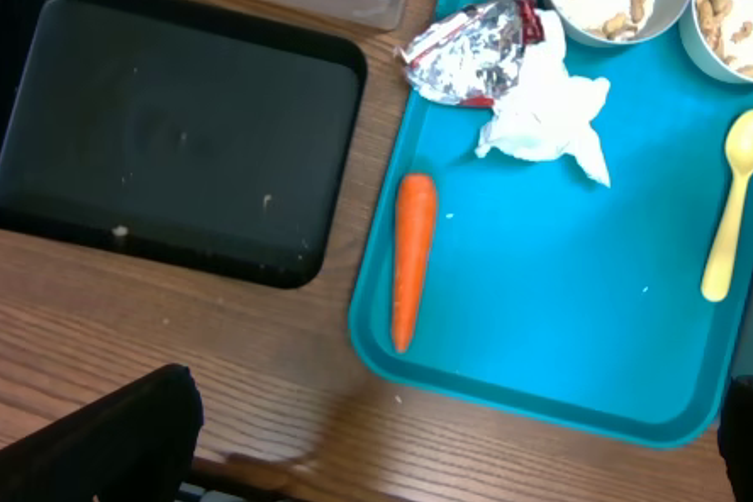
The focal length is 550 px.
- fingertip plane to the teal tray at (574, 336) (centimetres): 28
- sideways move to the black tray at (156, 109) (centimetres; use signs: + is left): 23
- camera range to the white napkin at (536, 129) (centimetres): 41
- claw tip to the carrot at (416, 200) distance (centimetres): 32
- the teal tray at (574, 336) left or right of hand: right
